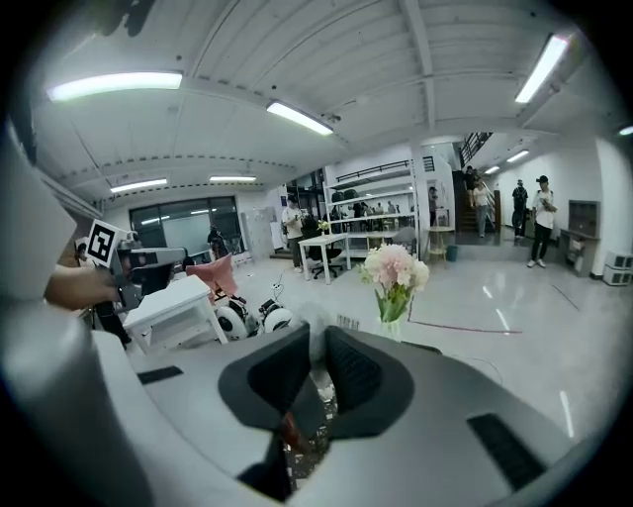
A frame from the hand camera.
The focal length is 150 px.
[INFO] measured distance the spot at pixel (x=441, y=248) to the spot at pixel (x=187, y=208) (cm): 679.4
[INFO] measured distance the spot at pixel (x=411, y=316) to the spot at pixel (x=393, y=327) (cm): 144.5
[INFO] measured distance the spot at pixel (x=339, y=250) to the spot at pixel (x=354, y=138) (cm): 255.2
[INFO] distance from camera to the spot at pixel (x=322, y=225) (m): 2.377
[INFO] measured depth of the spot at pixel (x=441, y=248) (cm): 227.3
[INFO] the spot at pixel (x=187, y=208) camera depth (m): 3.787
